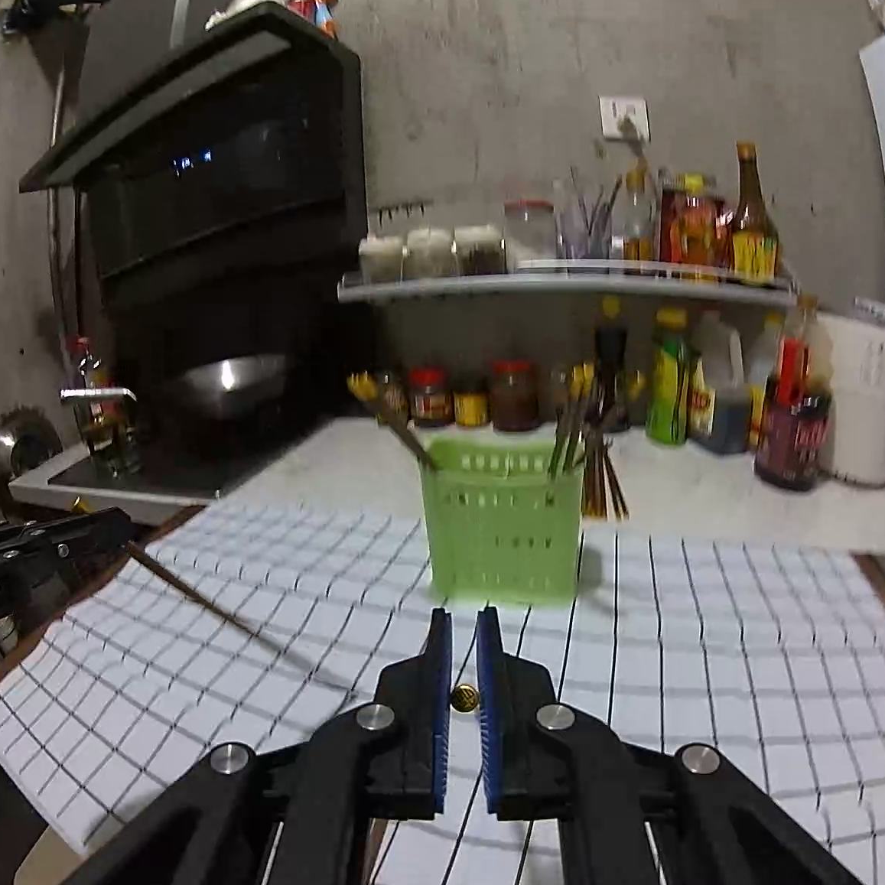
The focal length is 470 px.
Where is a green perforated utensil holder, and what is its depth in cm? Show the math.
Pixel: (500, 522)
Edge pixels: (425, 517), (578, 526)
Span in the image = √((578 - 425)² + (526 - 517)²) = 153 px
Physical span ≈ 13.1 cm
Depth = focal length × physical span / span in the image = 470 × 13.1 / 153 = 40.2 cm
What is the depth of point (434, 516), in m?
0.407
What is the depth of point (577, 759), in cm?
6.8
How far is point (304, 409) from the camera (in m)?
1.002
